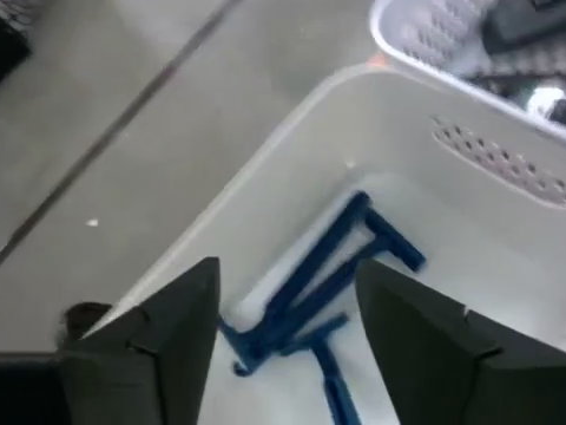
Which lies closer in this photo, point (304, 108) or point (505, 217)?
point (304, 108)

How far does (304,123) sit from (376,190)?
7.3 cm

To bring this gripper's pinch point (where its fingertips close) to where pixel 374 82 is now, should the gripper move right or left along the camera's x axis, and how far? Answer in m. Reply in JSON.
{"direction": "right", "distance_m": 0.036}

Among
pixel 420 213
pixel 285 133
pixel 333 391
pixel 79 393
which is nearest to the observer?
pixel 79 393

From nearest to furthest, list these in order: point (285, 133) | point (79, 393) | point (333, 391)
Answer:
point (79, 393) → point (285, 133) → point (333, 391)

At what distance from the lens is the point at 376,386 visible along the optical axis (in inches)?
7.20

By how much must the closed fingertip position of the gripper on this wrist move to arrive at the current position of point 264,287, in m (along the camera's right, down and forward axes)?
(-0.013, 0.022, 0.106)

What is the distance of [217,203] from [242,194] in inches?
0.45

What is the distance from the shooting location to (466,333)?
0.221 ft

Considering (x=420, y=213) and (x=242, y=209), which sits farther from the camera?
(x=420, y=213)

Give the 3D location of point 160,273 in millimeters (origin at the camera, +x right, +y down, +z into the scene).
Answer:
(-51, 25, 156)

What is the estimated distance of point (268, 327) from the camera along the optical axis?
0.20 m

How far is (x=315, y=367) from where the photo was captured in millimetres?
197

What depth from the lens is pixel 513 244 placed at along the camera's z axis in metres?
0.19

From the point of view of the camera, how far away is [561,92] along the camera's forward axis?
16.9 centimetres

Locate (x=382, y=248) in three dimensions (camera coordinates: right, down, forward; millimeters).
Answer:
(50, 18, 197)

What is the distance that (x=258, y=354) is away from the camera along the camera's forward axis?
200 millimetres

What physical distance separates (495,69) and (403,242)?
11.6 centimetres

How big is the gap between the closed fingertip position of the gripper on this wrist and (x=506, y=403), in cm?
6.3

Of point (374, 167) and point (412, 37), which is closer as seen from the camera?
point (412, 37)

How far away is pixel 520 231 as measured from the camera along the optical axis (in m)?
0.18

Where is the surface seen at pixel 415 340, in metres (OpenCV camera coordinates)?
(0.026, 0.025, 0.077)

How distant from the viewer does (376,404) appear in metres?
0.18

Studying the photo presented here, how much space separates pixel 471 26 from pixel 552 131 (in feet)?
0.41

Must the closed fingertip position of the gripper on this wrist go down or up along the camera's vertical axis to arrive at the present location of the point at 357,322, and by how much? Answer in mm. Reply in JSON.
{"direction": "down", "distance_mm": 36}

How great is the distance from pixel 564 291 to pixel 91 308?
27.7 centimetres
